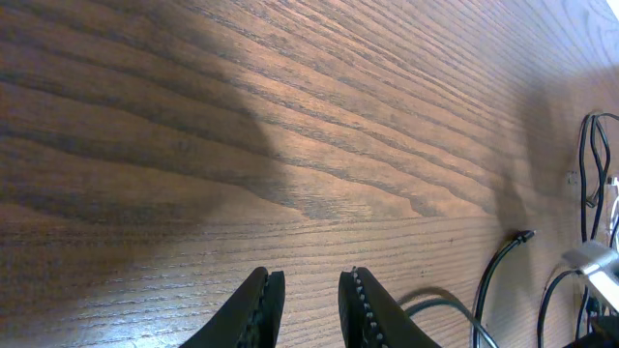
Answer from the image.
The range offset of the spot at pixel (414, 75) beyond the spot at pixel (2, 152) is 11.3 centimeters.
Of the two, the spot at pixel (139, 306) and the spot at pixel (413, 237), the one nearest the camera is the spot at pixel (139, 306).
Measured from the camera, the spot at pixel (442, 186) is 21.5 centimeters away.
